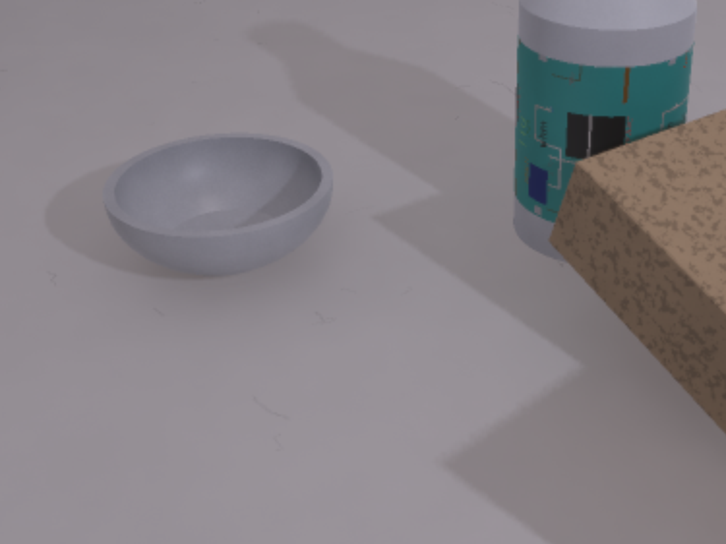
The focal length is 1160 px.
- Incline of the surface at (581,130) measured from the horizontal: 90 degrees
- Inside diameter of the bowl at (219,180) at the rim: 0.073 m
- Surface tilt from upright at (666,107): 0 degrees
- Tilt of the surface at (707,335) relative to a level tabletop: 90 degrees
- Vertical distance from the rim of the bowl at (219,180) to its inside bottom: 0.024 m
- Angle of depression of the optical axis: 32 degrees
